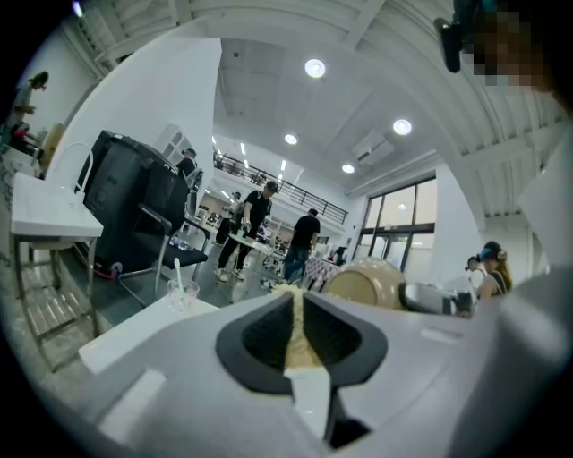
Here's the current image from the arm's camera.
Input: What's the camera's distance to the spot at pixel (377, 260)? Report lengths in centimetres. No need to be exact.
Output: Looking through the camera, the spot at pixel (377, 260) is about 15 cm away.
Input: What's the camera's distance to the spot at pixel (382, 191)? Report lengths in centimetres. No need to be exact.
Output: Measured from the camera, the spot at pixel (382, 191) is 517 cm away.
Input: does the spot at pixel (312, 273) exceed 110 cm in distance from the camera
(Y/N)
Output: Y
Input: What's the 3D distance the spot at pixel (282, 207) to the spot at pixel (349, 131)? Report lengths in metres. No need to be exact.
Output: The spot at pixel (282, 207) and the spot at pixel (349, 131) sit about 4.13 m from each other.
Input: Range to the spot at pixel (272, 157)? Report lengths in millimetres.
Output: From the lens, the spot at pixel (272, 157) is about 6376 mm away.
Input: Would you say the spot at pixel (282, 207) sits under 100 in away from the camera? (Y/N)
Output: N
